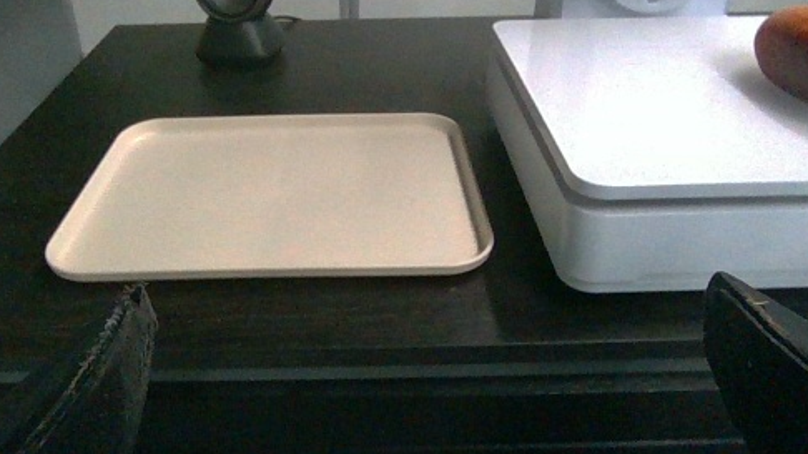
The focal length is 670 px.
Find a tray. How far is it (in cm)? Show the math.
Position in the image: (251, 193)
Endpoints: (77, 200), (478, 193)
Apparent size = √((478 - 77)² + (200 - 193)²) = 401 px
Physical size ≈ 30.1 cm
Depth = focal length × physical size / apparent size = 670 × 30.1 / 401 = 50.3 cm
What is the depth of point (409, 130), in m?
0.60
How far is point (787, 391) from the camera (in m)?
0.08
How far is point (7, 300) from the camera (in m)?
0.42
